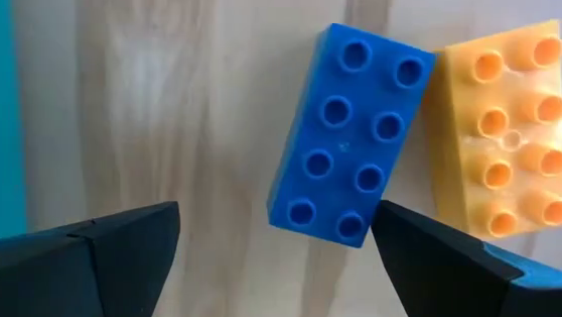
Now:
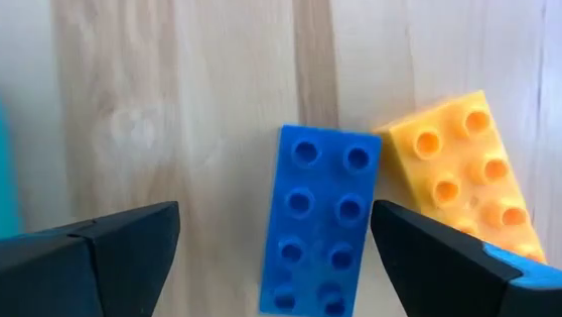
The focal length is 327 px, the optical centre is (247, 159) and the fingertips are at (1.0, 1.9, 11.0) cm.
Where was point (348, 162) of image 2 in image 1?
[397, 75]
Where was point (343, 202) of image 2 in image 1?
[383, 118]
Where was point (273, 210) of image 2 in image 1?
[304, 117]
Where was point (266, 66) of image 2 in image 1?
out of view
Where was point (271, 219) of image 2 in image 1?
[300, 127]
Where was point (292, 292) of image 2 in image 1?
[311, 205]
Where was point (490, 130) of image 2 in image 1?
[555, 66]
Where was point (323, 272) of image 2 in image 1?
[346, 190]
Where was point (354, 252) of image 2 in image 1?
[383, 172]
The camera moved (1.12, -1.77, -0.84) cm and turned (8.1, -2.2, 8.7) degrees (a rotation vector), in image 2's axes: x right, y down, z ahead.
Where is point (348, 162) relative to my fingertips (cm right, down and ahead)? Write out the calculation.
Same point in image 1: (397, 75)
Lens distortion: small
Without the rotation = (397, 75) rotated by (-8.1, 2.2, -8.7) degrees = (397, 100)
Parallax in y = 100 - 162 = -62 px
Pixels from centre = 100 - 159 = -59 px
Depth = (focal length · move down - pixels from centre · move ahead) / parallax = (327 · (-1.77) - (-59) · (-0.84)) / (-62) = (-578.79 - 49.56) / (-62) = -628.35 / (-62) = 10.1 cm
Right of the camera = (x - centre x) · depth / focal length = (348 - 247) · 10.1 / 327 = 3.1 cm
Down from the camera = (y - centre y) · depth / focal length = (162 - 159) · 10.1 / 327 = 0.1 cm
Offset = (right, down, depth) - fingertips = (3.1, 0.1, 10.1) - (1.0, 1.9, 11.0) = (2.1, -1.8, -0.9) cm
Would the fingertips close on that exact spot? no
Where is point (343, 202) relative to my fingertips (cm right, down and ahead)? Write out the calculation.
Same point in image 1: (383, 118)
Lens distortion: small
Without the rotation = (383, 118) rotated by (-8.1, 2.2, -8.7) degrees = (392, 143)
Parallax in y = 143 - 202 = -59 px
Pixels from centre = 143 - 159 = -16 px
Depth = (focal length · move down - pixels from centre · move ahead) / parallax = (327 · (-1.77) - (-16) · (-0.84)) / (-59) = (-578.79 - 13.44) / (-59) = -592.23 / (-59) = 10.0 cm
Right of the camera = (x - centre x) · depth / focal length = (343 - 247) · 10.0 / 327 = 2.9 cm
Down from the camera = (y - centre y) · depth / focal length = (202 - 159) · 10.0 / 327 = 1.3 cm
Offset = (right, down, depth) - fingertips = (2.9, 1.3, 10.0) - (1.0, 1.9, 11.0) = (1.9, -0.6, -1.0) cm
Would the fingertips close on that exact spot? yes
